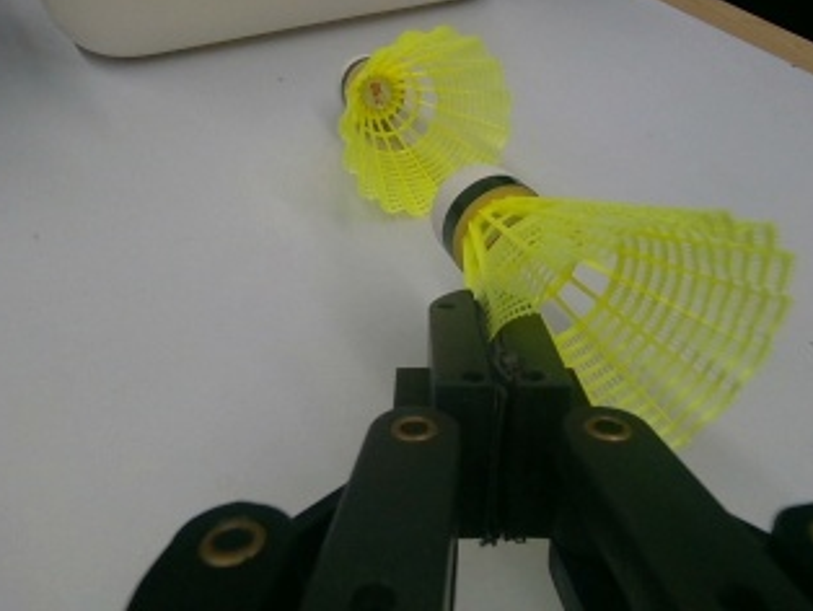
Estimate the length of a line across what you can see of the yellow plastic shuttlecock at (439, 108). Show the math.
Real size ≈ 6.6 cm
Edges: (344, 164), (501, 73)
Apparent size = √((501 − 344)² + (164 − 73)²) = 181 px
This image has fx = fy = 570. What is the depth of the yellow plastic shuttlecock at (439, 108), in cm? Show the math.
Depth = focal length × real size ÷ apparent size = 570 × 6.6 ÷ 181 = 20.8 cm
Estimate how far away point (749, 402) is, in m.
0.169
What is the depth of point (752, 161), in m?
0.253
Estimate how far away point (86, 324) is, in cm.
16.9
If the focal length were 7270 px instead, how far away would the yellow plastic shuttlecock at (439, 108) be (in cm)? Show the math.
Depth = focal length × real size ÷ apparent size = 7270 × 6.6 ÷ 181 = 265.1 cm
